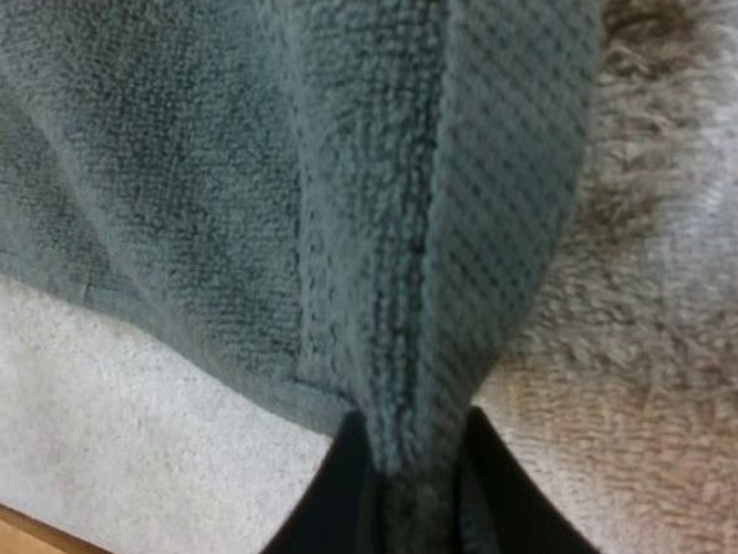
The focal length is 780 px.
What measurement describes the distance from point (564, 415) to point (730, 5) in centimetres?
7.2

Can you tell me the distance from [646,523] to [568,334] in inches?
1.48

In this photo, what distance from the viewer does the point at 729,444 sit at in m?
0.12

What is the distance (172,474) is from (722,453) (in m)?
0.15

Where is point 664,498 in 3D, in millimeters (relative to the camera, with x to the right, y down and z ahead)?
(51, 38, 134)

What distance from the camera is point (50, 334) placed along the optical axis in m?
0.25

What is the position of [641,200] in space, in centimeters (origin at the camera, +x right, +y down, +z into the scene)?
(4.3, -1.2, 12.3)

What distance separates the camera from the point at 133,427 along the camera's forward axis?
0.23 meters

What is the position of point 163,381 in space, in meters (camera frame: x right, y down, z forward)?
(-0.058, 0.029, 0.219)

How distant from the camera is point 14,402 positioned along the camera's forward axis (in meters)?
0.28

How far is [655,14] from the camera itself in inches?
4.51

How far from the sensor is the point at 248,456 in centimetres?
20.2

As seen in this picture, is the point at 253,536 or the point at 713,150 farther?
the point at 253,536

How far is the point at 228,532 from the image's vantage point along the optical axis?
0.703 feet

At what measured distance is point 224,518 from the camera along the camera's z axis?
0.702ft

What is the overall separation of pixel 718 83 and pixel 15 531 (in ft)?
0.95

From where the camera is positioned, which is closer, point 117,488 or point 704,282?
point 704,282

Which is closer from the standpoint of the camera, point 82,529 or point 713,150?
point 713,150

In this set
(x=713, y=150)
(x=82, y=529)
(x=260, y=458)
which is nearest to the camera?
(x=713, y=150)

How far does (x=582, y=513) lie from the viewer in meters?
0.14

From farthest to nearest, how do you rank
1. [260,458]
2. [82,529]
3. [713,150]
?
1. [82,529]
2. [260,458]
3. [713,150]

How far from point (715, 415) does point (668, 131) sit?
4.6 cm

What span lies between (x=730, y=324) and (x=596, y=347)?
22 mm
